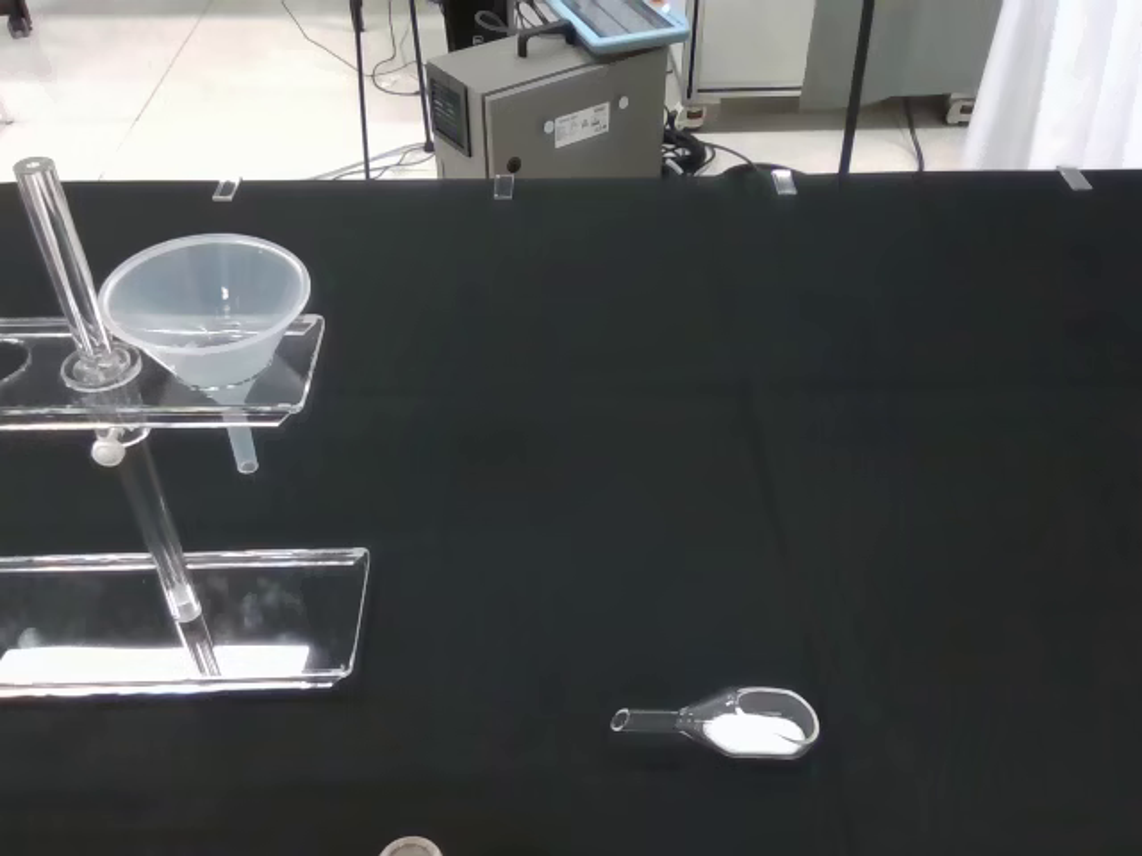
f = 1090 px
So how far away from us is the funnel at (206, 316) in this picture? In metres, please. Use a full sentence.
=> The funnel at (206, 316) sits 0.520 metres from the camera.
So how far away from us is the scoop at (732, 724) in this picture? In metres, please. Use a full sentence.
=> The scoop at (732, 724) sits 0.575 metres from the camera.
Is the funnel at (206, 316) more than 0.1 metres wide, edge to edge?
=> No
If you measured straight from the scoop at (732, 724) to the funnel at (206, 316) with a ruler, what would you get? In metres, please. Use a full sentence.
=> Going straight from the scoop at (732, 724) to the funnel at (206, 316) covers 0.337 metres.
